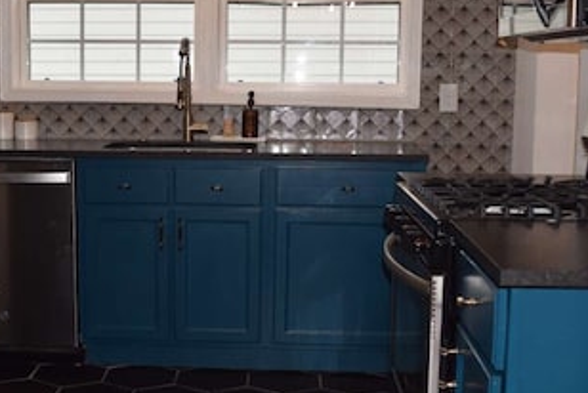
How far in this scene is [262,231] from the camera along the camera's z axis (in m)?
3.85

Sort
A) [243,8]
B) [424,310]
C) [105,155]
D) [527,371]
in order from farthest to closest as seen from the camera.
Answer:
[243,8], [105,155], [424,310], [527,371]

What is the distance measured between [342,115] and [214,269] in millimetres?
1092

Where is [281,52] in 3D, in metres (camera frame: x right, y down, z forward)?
(-0.06, -0.68, 4.51)

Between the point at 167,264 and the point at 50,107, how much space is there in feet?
3.83

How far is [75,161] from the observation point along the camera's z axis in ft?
12.5

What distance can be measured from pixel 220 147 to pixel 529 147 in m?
1.34

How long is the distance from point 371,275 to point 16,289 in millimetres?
1468

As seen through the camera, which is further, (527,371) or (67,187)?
(67,187)

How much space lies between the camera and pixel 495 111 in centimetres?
451

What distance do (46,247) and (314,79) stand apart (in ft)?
4.95

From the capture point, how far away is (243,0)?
448 centimetres

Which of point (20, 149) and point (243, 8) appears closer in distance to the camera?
point (20, 149)

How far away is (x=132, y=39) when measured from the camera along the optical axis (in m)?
4.53

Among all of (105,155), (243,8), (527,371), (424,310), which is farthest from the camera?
(243,8)

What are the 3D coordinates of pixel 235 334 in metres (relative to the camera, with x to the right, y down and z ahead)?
(-0.24, 0.57, 3.89)

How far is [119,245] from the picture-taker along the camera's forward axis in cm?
386

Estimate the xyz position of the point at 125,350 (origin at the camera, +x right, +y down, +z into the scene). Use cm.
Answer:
(-71, 64, 391)

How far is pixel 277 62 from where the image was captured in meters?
4.51

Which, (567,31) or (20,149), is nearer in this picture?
(567,31)

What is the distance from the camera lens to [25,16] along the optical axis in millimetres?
4529

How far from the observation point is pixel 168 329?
3889 mm

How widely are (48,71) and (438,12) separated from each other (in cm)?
188
